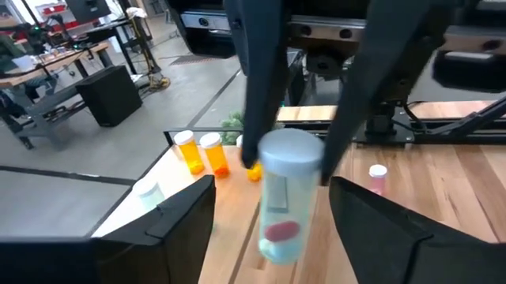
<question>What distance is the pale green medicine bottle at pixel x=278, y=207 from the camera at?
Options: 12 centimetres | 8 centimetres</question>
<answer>12 centimetres</answer>
